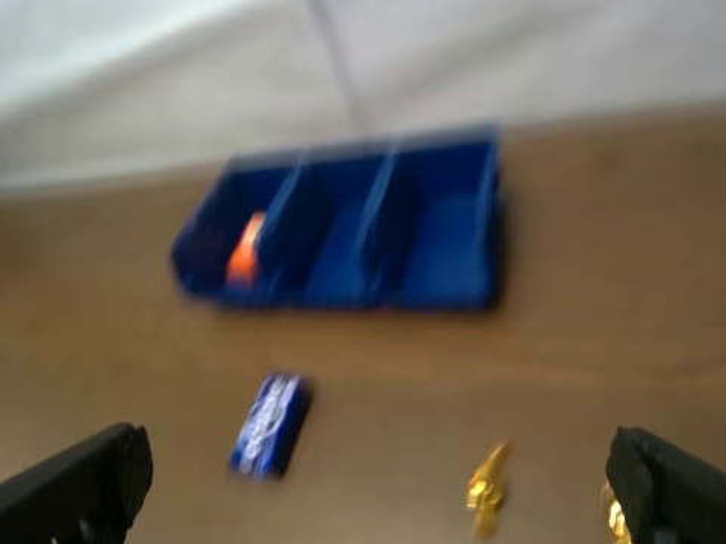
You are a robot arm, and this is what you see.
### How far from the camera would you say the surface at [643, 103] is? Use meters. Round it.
0.49 metres

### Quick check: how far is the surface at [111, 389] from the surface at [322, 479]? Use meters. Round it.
0.25 metres

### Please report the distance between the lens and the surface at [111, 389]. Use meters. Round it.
0.48 metres

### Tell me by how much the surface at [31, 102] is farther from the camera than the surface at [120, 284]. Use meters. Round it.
0.16 metres

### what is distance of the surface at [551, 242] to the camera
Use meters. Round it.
0.43 metres

